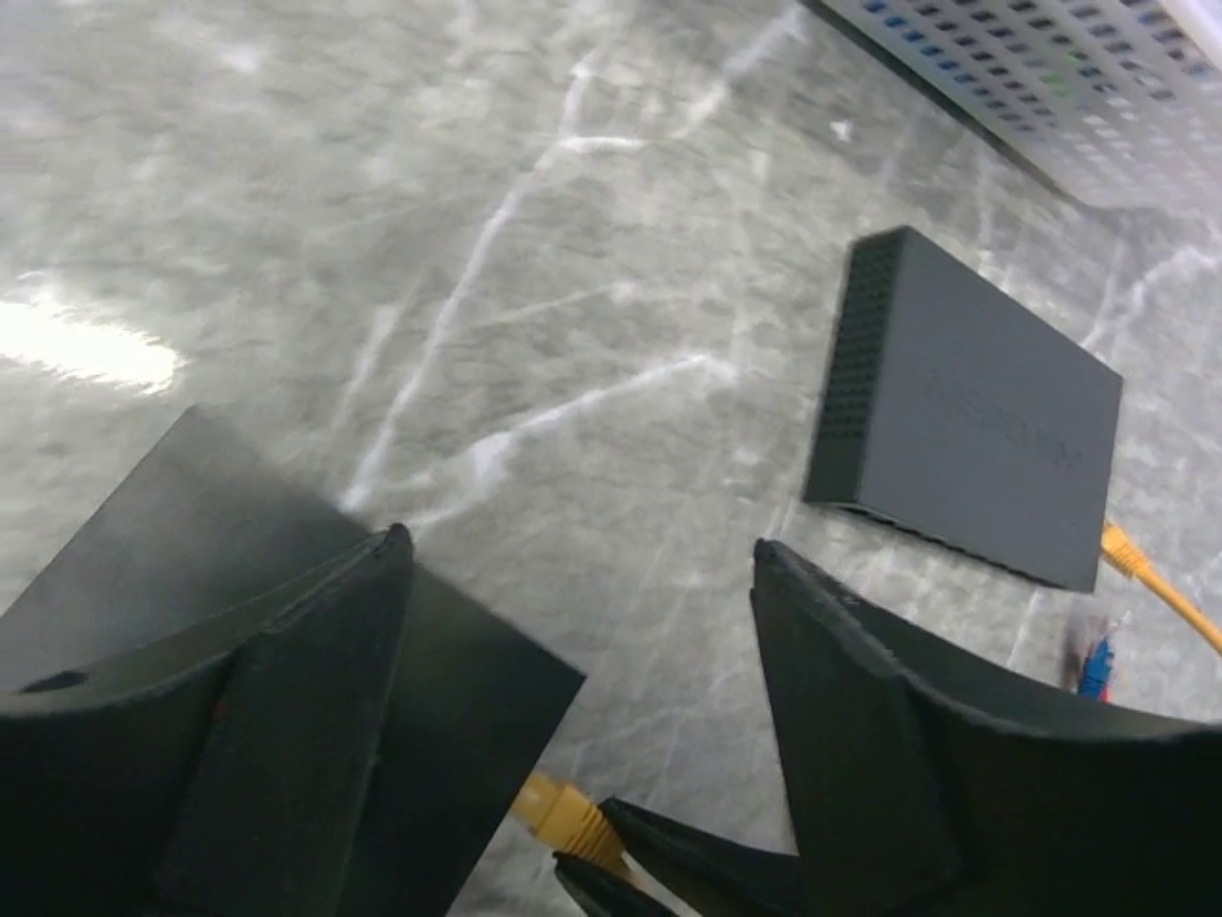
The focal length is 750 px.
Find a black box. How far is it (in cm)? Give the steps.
Position in the image: (965, 430)
Opposite edges: (948, 545), (997, 290)
Span in the image = sqrt((997 - 948)^2 + (545 - 290)^2) = 260 px
Real span: about 9.9 cm
Distance from the camera = focal length * real span / span in the image = 750 * 9.9 / 260 = 28.6 cm
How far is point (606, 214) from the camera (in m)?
0.221
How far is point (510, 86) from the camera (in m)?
0.205
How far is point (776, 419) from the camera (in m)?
0.255
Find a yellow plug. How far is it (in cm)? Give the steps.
Position in the image: (562, 816)
Opposite edges: (567, 853), (592, 804)
Span in the image = sqrt((592 - 567)^2 + (853 - 804)^2) = 55 px
Real span: about 1.2 cm
Distance from the camera = focal length * real span / span in the image = 750 * 1.2 / 55 = 16.4 cm
